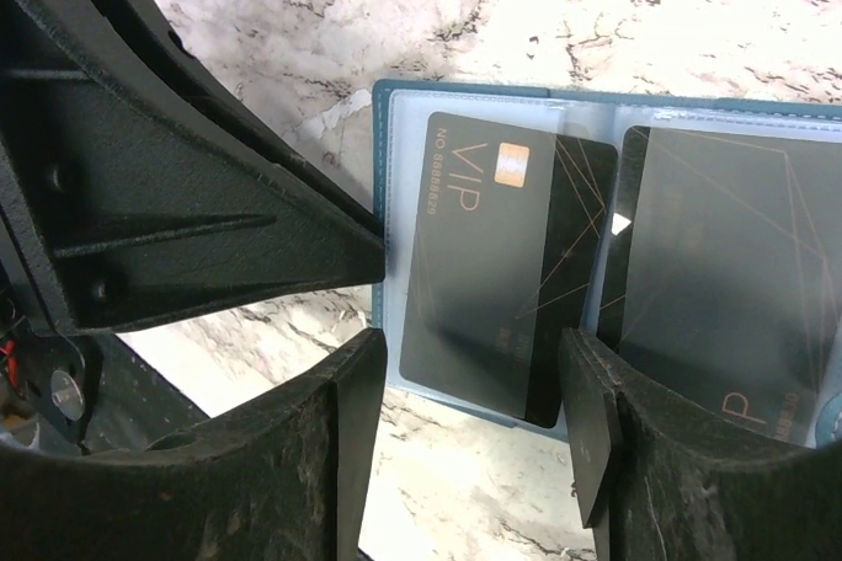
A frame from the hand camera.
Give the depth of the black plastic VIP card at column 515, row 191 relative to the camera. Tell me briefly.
Roughly 5.9 inches from the viewpoint.
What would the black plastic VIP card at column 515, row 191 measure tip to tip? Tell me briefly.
It measures roughly 3.4 inches.
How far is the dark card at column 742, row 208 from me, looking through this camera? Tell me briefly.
The dark card at column 742, row 208 sits about 5.0 inches away.
